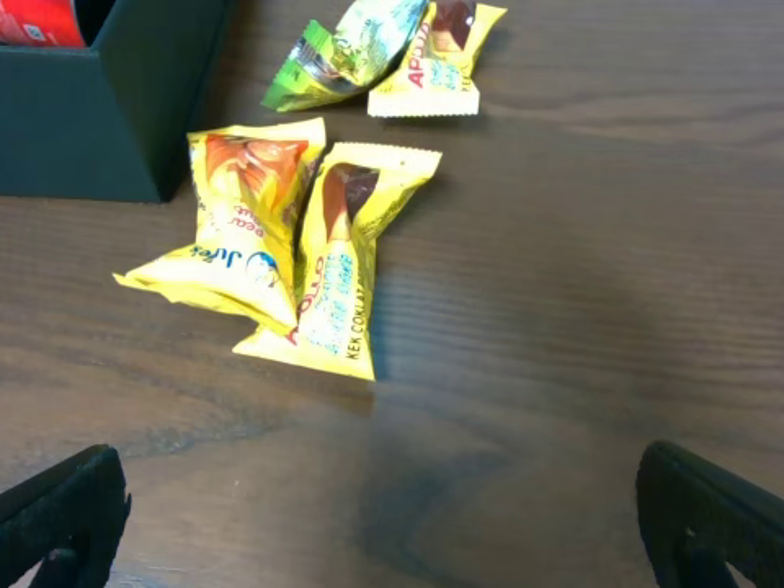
Would the green packet remain out ahead of the end effector after it moves 10 cm forward?
yes
Would the can remain out ahead of the end effector after it moves 20 cm forward?
no
In the camera's picture, would you move the gripper up or down to point at the green packet?
up
sideways + vertical offset from gripper axis to the can
(Unit: centimeters) No need to be exact.
13 cm left / 8 cm up
Which way is the green packet from the gripper, left or right?
left
